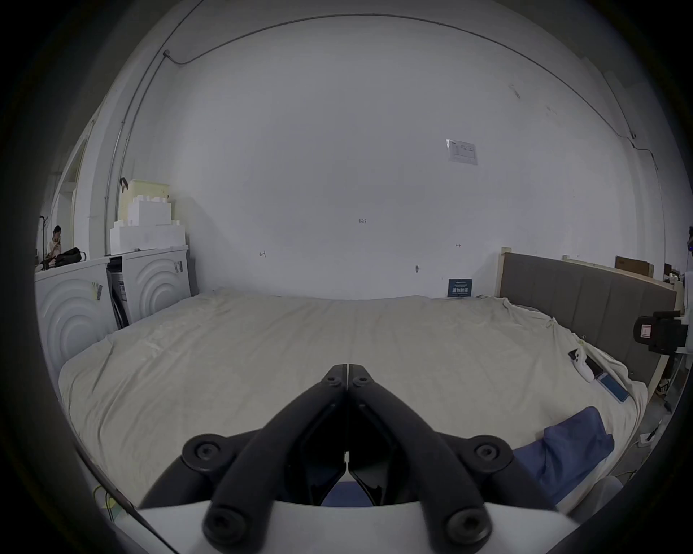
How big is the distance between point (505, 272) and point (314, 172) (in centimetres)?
133.6

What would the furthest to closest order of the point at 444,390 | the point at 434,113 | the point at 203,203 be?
the point at 203,203 > the point at 434,113 > the point at 444,390

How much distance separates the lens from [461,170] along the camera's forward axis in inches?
41.86

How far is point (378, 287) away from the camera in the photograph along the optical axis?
123.3 centimetres

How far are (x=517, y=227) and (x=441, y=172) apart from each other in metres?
0.680

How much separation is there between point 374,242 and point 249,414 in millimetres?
1053

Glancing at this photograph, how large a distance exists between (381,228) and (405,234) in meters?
0.150

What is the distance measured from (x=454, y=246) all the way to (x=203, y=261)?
1.750 m

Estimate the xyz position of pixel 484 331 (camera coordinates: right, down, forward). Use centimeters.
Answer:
(53.7, 21.1, 67.0)

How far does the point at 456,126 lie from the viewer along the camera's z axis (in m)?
0.998

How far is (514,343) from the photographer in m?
0.541

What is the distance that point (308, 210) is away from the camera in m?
1.181

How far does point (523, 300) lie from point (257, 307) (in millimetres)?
1404

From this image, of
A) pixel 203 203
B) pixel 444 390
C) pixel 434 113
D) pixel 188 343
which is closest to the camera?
pixel 444 390

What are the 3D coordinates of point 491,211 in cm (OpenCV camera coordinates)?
(95.6, -43.8, 109.1)

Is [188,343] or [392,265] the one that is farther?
[392,265]

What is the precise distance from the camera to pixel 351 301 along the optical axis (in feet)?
3.698

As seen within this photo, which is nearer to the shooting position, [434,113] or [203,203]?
[434,113]

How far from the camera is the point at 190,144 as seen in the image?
1.127m

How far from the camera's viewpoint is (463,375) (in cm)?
44.7

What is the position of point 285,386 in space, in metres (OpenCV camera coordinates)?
(-0.147, 0.260, 0.428)

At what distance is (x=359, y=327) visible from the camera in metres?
0.777

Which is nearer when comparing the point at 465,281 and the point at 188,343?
the point at 188,343
